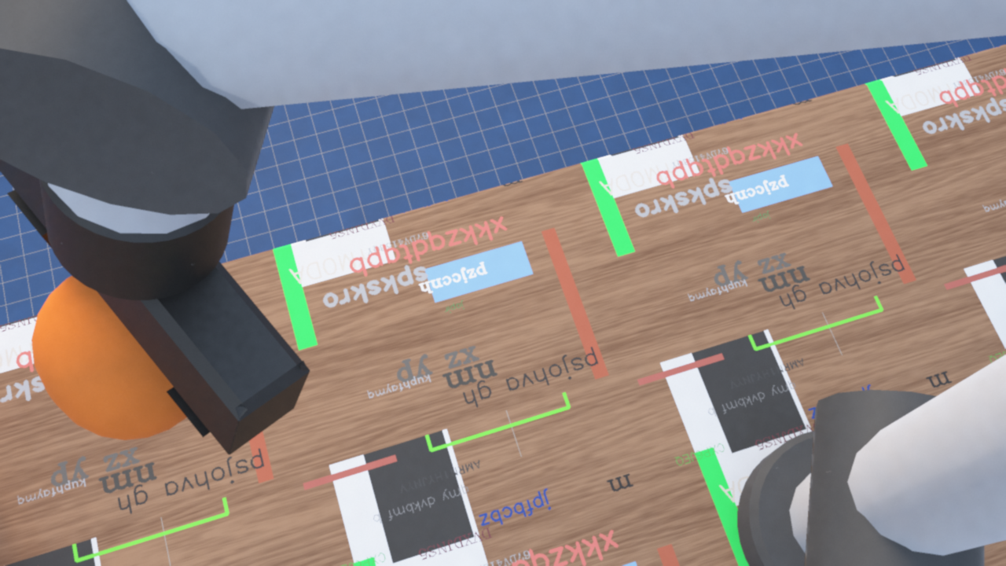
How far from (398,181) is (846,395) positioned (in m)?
1.069

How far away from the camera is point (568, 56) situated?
0.556 feet

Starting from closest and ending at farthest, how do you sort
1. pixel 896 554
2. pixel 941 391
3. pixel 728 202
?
pixel 896 554 < pixel 941 391 < pixel 728 202

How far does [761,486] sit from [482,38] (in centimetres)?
41.6

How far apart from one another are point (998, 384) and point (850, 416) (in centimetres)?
13.9

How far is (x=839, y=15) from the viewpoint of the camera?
14.0 cm

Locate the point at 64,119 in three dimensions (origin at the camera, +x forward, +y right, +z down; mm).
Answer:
(227, -100, -38)

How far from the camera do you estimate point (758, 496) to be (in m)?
0.530

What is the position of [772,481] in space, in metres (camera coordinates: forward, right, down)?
(0.532, 0.145, 0.107)

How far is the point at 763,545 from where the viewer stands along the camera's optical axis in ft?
1.708

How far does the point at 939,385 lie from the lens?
1.934 ft

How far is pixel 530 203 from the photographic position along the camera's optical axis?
0.629 metres

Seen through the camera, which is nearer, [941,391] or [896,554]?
[896,554]

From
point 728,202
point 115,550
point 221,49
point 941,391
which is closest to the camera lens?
point 221,49

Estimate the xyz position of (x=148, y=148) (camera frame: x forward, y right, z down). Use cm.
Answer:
(23.3, -8.3, -3.2)

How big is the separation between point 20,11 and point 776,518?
44.2 centimetres

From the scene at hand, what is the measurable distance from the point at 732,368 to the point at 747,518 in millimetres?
95

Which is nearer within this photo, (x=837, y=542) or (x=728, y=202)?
(x=837, y=542)

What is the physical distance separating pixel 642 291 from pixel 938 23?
1.553 ft

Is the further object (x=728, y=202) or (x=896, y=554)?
(x=728, y=202)

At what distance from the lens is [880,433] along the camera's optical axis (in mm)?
432

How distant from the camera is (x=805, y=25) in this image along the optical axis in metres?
0.144

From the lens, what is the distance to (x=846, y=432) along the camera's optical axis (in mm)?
452
